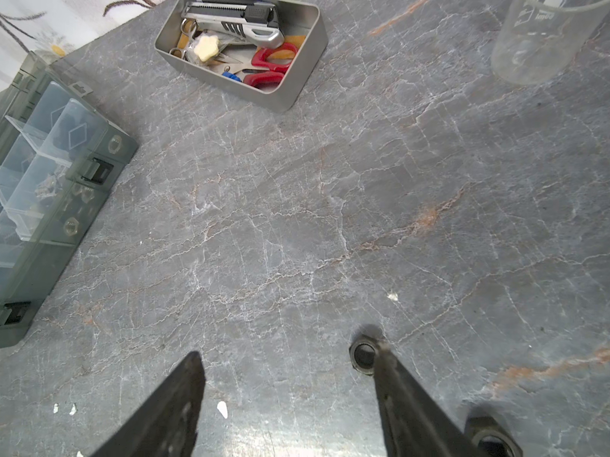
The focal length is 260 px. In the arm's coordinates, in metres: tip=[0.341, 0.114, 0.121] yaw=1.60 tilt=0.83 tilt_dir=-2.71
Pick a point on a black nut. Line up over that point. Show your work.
Black nut: at (363, 354)
Going straight down, the gripper lands at: (344, 331)
Gap right in the picture ~ 0.013 m
Gap up in the picture ~ -0.013 m
Picture right, in the arm's axes = (cos(yaw), sin(yaw)) = (cos(1.60), sin(1.60)) = (-0.029, 1.000)
Picture up, in the arm's axes = (-sin(yaw), cos(yaw)) = (-1.000, -0.029)
Move = gap right * picture right + gap up * picture up = 0.013 * (-0.029, 1.000) + (-0.013) * (-1.000, -0.029) = (0.013, 0.013) m
Goal = tip + move = (0.341, 0.114) + (0.013, 0.013) = (0.354, 0.127) m
Distance to move = sqrt(0.013**2 + 0.013**2) = 0.018 m
Lined up before moving (within 0.02 m)? 0.018 < 0.02, so yes
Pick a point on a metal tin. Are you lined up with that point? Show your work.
Metal tin: at (241, 48)
Going straight down, the gripper lands at: (344, 331)
Gap right in the picture ~ -0.095 m
Gap up in the picture ~ 0.280 m
Picture right, in the arm's axes = (cos(yaw), sin(yaw)) = (cos(1.60), sin(1.60)) = (-0.029, 1.000)
Picture up, in the arm's axes = (-sin(yaw), cos(yaw)) = (-1.000, -0.029)
Move = gap right * picture right + gap up * picture up = -0.095 * (-0.029, 1.000) + 0.280 * (-1.000, -0.029) = (-0.277, -0.103) m
Goal = tip + move = (0.341, 0.114) + (-0.277, -0.103) = (0.064, 0.011) m
Distance to move = sqrt((-0.277)**2 + (-0.103)**2) = 0.296 m
Lined up (within 0.02 m)? 0.296 >= 0.02, so no
